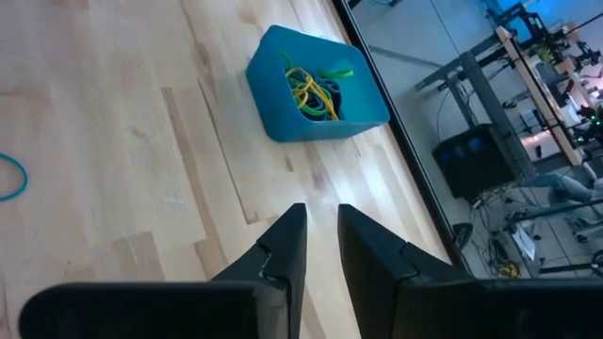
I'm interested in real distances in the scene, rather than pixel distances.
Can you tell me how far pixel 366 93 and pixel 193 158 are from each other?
27.9cm

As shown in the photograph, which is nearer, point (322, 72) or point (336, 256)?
point (336, 256)

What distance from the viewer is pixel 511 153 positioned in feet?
7.875

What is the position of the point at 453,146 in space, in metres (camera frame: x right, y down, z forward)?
(1.277, -0.180, 2.541)

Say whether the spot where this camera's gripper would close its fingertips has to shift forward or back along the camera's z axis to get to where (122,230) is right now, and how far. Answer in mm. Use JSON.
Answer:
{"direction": "forward", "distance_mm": 125}

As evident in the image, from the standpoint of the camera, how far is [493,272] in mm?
2499

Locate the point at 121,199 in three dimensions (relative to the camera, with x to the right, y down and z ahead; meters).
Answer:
(-0.142, 0.025, 0.242)

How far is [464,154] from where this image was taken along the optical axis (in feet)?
8.202

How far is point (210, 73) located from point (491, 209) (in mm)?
3312

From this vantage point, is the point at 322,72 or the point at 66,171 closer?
the point at 66,171

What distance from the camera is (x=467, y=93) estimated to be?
9.736ft

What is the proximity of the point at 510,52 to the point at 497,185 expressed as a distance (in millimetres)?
1141

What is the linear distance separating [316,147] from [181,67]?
0.191 m

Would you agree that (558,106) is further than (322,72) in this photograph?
Yes

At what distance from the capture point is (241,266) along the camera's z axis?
0.063m

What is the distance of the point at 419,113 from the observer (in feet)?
9.006

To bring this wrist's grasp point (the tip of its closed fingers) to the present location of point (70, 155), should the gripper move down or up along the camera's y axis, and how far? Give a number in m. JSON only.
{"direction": "up", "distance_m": 0.028}

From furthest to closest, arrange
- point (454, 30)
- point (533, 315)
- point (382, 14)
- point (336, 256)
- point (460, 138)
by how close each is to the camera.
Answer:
point (454, 30), point (382, 14), point (460, 138), point (336, 256), point (533, 315)

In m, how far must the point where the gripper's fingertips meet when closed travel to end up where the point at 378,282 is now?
0.039

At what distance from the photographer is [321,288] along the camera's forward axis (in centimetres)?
33.2

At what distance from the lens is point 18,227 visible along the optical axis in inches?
7.76

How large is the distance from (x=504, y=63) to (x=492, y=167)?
113.2cm

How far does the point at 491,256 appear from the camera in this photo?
259.0 cm

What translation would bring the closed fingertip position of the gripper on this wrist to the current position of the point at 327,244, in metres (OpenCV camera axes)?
(0.022, 0.072, 0.254)

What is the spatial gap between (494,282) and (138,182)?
26.8 cm

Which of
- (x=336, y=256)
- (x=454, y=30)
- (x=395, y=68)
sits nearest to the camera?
(x=336, y=256)

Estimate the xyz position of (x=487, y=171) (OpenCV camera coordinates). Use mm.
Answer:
(1481, 30, 2407)
